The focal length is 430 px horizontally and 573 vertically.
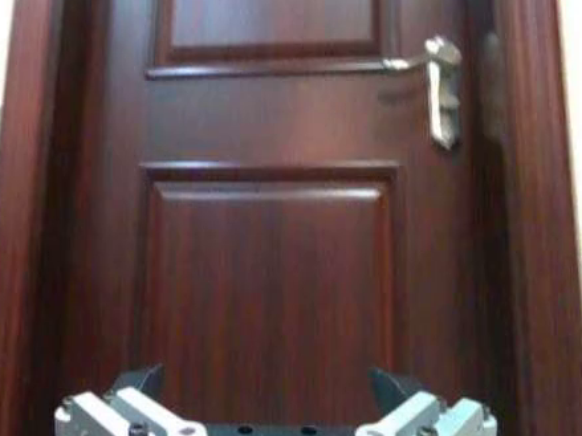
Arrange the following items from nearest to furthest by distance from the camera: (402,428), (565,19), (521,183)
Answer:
1. (402,428)
2. (521,183)
3. (565,19)

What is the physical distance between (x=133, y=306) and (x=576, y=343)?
0.618 metres

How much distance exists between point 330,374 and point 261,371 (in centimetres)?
10.6

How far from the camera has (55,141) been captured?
64.6 cm

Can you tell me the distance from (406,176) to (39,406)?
24.63 inches

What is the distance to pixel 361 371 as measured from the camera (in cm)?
66.3

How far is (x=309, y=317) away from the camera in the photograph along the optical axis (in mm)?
678

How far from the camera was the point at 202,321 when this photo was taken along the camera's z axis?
2.224 ft

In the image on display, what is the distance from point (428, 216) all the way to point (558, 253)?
0.583 ft

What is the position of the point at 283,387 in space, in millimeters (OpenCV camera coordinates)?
(-13, 196, 660)

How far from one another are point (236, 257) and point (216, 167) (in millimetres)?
121

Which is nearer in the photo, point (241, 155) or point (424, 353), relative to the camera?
point (424, 353)

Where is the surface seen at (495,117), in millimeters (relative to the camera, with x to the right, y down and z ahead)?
(293, -109, 659)

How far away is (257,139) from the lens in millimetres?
729

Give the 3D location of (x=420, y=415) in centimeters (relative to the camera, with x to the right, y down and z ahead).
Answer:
(4.0, 4.7, 13.8)

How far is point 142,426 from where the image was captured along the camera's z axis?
12.5cm

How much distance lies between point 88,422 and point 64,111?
64.9cm

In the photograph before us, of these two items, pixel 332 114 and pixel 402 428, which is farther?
pixel 332 114

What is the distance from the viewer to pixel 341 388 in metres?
0.660

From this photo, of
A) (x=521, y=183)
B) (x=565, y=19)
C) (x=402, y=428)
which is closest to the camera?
(x=402, y=428)

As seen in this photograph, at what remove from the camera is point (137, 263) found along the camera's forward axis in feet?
2.278

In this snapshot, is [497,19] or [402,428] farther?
[497,19]

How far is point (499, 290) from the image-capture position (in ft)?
2.060
